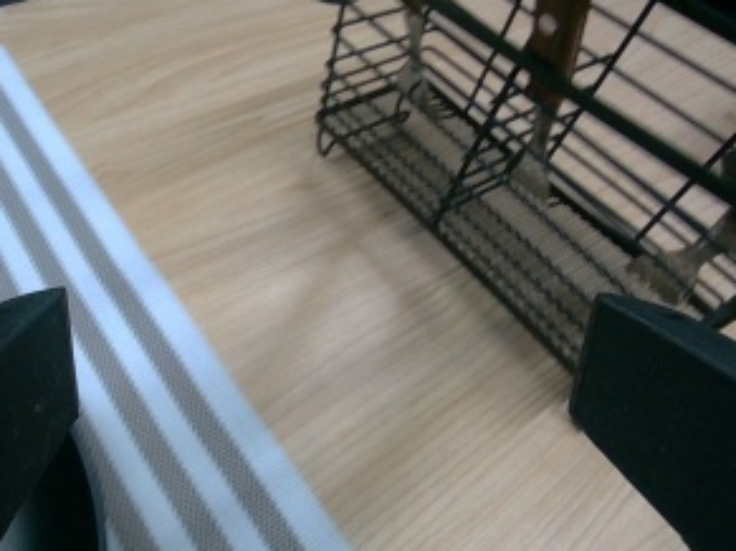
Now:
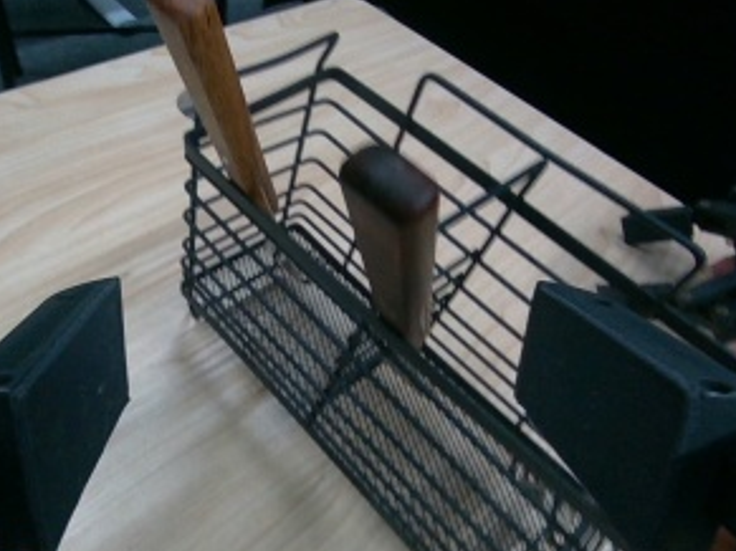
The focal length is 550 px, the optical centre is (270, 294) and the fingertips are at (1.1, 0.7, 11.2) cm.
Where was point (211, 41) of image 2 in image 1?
out of view
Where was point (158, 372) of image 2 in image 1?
[288, 195]
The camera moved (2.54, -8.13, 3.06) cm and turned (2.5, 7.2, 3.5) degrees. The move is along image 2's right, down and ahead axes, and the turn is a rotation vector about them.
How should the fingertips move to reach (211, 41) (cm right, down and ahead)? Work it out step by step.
In image 1: out of view, so can't triangulate
Estimated depth: about 12.1 cm
Right of the camera = (x - centre x) * depth / focal length = (211 - 270) * 12.1 / 550 = -1.3 cm
Down from the camera = (y - centre y) * depth / focal length = (41 - 294) * 12.1 / 550 = -5.6 cm
Offset = (right, down, depth) - fingertips = (-1.3, -5.6, 12.1) - (1.1, 0.7, 11.2) = (-2.4, -6.3, 0.9) cm
Is that point where the fingertips would close? no
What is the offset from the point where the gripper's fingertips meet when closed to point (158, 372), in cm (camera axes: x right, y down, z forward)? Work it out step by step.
In image 1: (288, 195)
Lens distortion: small
Without the rotation = (288, 195) rotated by (-2.5, -7.2, -3.5) degrees = (214, 220)
Disparity in y = 220 - 372 = -152 px
Pixels from centre = 220 - 294 = -74 px
Depth = (focal length * move down - pixels from centre * move ahead) / disparity = (550 * (-8.13) - (-74) * 3.06) / (-152) = (-4471.5 - (-226.44)) / (-152) = -4245.06 / (-152) = 27.9 cm
Right of the camera = (x - centre x) * depth / focal length = (158 - 270) * 27.9 / 550 = -5.7 cm
Down from the camera = (y - centre y) * depth / focal length = (372 - 294) * 27.9 / 550 = 4.0 cm
Offset = (right, down, depth) - fingertips = (-5.7, 4.0, 27.9) - (1.1, 0.7, 11.2) = (-6.8, 3.3, 16.7) cm
Is that point where the fingertips would close? no
